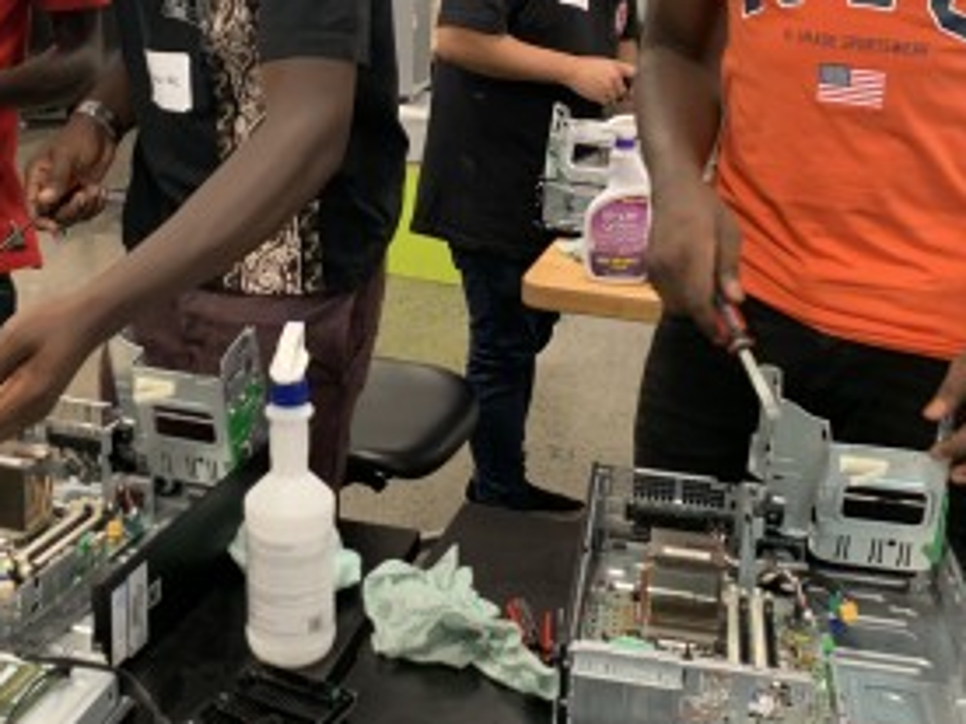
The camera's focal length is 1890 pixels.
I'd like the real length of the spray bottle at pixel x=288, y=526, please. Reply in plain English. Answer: It's 0.30 meters long.
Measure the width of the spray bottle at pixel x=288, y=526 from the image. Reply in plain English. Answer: It measures about 0.08 meters.
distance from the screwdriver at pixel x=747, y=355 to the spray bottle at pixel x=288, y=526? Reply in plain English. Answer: approx 0.47 meters
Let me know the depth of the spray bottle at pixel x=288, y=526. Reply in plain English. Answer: That's 1.66 meters.
